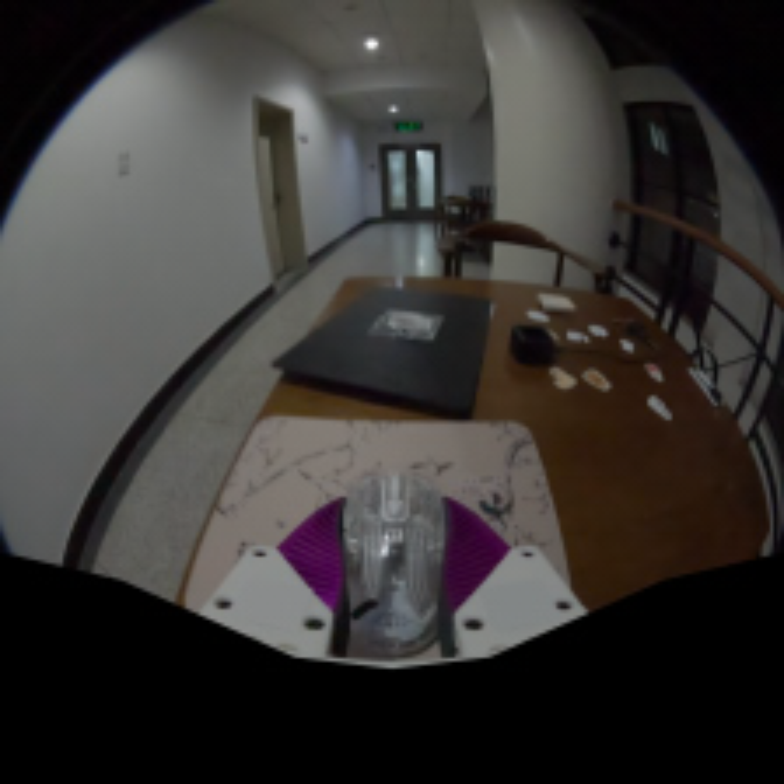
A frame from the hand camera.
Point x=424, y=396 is 1.6 cm above the table.
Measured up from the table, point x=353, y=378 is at 1.8 cm.
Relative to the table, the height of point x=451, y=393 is 1.5 cm.
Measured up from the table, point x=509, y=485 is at 0.0 cm.
